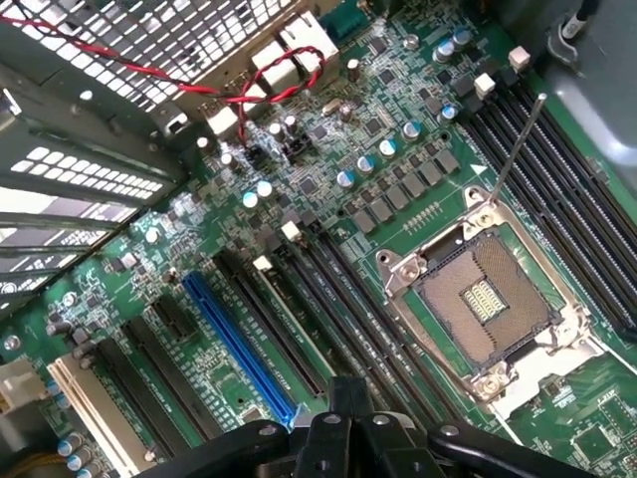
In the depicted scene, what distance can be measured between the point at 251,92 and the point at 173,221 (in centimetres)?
7.9

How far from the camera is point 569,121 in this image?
0.647ft

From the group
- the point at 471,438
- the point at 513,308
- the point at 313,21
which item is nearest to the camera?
the point at 471,438

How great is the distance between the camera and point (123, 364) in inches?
8.16

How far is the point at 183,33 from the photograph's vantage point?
0.14m

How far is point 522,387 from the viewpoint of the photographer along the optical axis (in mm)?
191

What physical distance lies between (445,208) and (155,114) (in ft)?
0.48

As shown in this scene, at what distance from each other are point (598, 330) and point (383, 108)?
15.8 centimetres

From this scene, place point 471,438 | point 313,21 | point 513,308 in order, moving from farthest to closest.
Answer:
point 513,308 → point 313,21 → point 471,438

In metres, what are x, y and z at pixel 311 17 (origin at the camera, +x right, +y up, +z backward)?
(-0.003, 0.102, -0.176)

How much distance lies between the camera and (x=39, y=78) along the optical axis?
118 millimetres

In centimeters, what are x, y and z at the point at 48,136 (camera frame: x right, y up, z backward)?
(-8.0, 3.2, -11.5)

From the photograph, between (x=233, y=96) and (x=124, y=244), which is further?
(x=124, y=244)

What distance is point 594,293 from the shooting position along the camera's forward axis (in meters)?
0.19

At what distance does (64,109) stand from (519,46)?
20.6 cm

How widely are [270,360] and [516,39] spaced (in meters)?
0.21

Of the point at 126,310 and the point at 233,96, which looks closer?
the point at 233,96

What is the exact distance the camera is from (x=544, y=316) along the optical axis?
0.20 meters

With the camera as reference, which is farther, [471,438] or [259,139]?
[259,139]

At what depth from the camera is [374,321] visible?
20.2cm

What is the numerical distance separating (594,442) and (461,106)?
0.606 ft

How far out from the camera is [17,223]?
145 millimetres

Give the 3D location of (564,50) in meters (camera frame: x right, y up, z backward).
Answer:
(0.113, 0.088, -0.177)
